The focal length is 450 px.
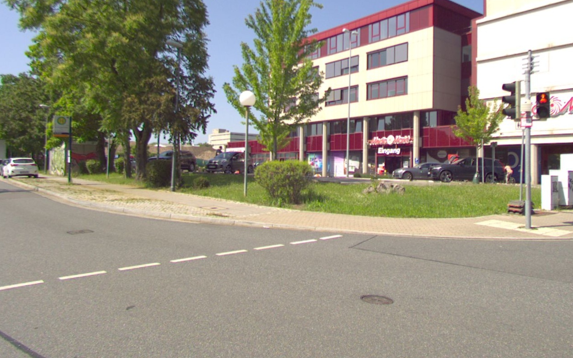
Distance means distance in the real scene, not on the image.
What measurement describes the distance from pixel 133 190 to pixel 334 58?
41176 mm

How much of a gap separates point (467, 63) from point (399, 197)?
39.4 meters

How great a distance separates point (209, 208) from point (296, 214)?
285 cm

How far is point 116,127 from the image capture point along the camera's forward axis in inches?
863

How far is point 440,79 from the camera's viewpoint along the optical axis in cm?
4494

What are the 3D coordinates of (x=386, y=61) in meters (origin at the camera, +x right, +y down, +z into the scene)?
(11.11, -12.67, 48.95)

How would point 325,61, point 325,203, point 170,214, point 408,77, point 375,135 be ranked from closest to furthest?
1. point 170,214
2. point 325,203
3. point 408,77
4. point 375,135
5. point 325,61

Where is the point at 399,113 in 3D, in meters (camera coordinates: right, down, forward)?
(12.46, -6.92, 48.38)

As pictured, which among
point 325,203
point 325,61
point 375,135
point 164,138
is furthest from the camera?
point 325,61

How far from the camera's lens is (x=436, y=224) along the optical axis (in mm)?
9837

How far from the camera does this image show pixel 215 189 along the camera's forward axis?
18097 mm

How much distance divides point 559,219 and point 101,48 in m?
17.2

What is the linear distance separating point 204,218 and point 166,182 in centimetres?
1115

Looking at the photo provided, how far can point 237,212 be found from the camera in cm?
1203

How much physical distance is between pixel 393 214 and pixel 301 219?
2.51 m

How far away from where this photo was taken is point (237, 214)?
11.6 m

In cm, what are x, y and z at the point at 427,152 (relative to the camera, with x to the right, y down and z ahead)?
(1567, -286, 4925)

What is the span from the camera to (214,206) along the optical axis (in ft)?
44.2

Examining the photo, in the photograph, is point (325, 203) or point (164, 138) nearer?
point (325, 203)

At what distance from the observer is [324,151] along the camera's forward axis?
58.7 m

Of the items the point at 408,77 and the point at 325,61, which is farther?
the point at 325,61

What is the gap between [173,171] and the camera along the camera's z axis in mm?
19171

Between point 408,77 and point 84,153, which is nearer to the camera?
point 84,153
